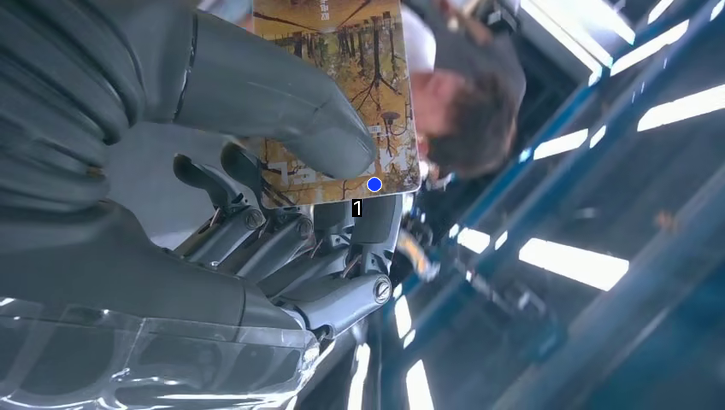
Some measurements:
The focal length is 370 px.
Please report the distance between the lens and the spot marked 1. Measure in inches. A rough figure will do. It's about 5 inches away.
